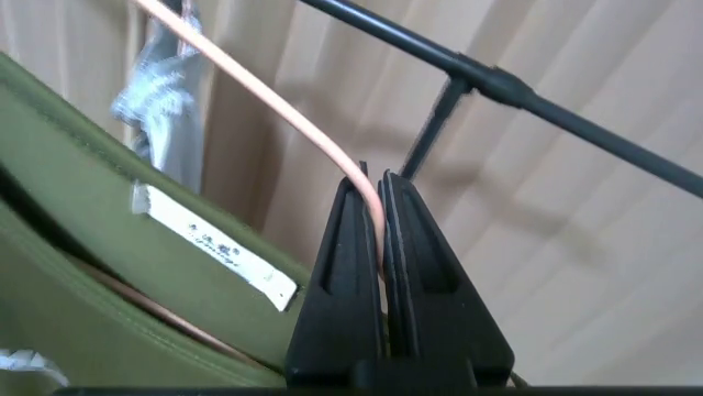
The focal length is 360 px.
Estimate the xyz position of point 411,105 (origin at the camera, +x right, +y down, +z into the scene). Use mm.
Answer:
(121, -182, 692)

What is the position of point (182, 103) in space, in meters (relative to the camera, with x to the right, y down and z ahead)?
(-0.192, -0.110, 0.409)

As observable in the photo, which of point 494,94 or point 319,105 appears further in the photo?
point 319,105

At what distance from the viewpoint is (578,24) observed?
21.98 inches

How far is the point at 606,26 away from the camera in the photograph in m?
0.552

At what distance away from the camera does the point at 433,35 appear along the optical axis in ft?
2.013

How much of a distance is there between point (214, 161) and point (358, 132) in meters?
0.373

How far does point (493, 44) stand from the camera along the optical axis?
0.603 m

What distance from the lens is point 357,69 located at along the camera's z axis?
0.678 m

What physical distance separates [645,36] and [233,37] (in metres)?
0.708

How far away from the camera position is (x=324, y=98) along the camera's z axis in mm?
726

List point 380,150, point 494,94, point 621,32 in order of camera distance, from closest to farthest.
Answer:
1. point 494,94
2. point 621,32
3. point 380,150

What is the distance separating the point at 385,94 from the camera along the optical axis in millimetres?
693

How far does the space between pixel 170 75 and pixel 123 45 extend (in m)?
0.495

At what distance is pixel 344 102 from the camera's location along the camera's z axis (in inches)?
28.40

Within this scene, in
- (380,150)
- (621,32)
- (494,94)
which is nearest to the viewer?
(494,94)

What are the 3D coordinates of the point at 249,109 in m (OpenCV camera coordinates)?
(-0.218, -0.196, 0.781)

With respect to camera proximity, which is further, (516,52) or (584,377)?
(584,377)

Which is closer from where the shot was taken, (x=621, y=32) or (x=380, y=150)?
(x=621, y=32)

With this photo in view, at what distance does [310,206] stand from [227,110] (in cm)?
29.4

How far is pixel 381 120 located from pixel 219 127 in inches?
14.67

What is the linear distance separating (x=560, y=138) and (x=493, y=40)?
228 mm

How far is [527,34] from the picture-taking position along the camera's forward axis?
0.581m
